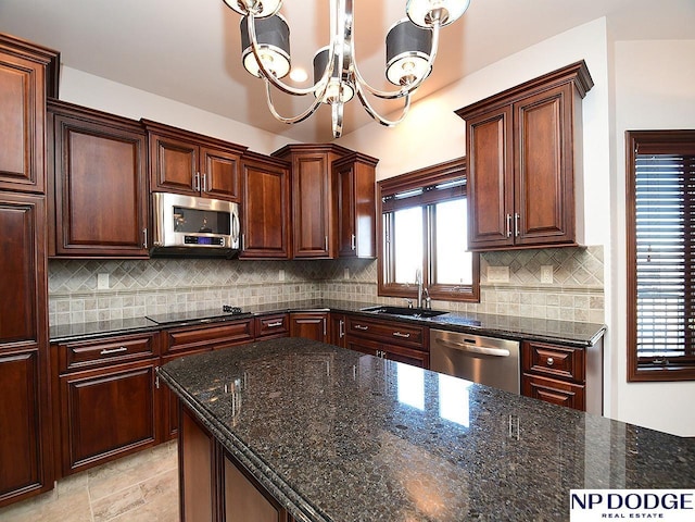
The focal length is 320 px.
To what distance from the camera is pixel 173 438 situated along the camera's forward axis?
96.3 inches

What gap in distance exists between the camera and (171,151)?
2701 mm

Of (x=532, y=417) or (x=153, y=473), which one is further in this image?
(x=153, y=473)

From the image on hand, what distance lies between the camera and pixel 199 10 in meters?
2.02

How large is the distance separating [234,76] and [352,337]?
99.7 inches

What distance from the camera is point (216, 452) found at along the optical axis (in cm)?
105

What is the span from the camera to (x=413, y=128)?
325 centimetres

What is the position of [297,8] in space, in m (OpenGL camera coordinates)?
(-0.32, 1.59, -2.04)

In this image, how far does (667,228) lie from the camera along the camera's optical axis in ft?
7.63

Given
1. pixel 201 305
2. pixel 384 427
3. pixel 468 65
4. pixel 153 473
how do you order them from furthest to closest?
pixel 201 305, pixel 468 65, pixel 153 473, pixel 384 427

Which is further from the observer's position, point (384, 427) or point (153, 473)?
point (153, 473)

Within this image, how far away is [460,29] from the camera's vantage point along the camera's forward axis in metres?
2.24

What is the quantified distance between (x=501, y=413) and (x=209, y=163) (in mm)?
2945

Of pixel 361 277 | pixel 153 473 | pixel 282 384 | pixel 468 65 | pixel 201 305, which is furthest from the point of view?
pixel 361 277

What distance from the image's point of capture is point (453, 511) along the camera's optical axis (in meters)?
0.52

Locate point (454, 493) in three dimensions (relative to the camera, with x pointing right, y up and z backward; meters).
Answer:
(0.19, -0.40, -0.56)

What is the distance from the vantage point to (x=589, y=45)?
2188mm

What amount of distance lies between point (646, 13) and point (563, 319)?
204 cm

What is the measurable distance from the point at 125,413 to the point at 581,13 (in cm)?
406

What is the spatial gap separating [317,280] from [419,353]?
2060mm

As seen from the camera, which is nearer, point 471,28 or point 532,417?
point 532,417

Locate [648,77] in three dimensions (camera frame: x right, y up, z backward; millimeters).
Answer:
(2145, 1303, -2295)

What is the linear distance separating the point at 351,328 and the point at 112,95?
2926 mm
